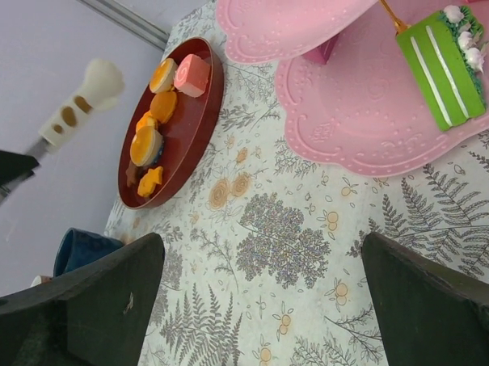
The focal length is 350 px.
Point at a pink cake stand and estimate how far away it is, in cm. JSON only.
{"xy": [360, 125], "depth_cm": 29.5}
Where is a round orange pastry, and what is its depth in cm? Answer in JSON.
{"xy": [164, 101], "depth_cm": 60.6}
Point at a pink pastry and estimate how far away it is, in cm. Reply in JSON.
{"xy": [193, 73], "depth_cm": 52.1}
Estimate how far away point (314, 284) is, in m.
0.286
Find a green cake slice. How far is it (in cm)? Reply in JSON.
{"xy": [450, 85], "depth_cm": 21.9}
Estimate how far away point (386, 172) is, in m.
0.243
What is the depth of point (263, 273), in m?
0.334
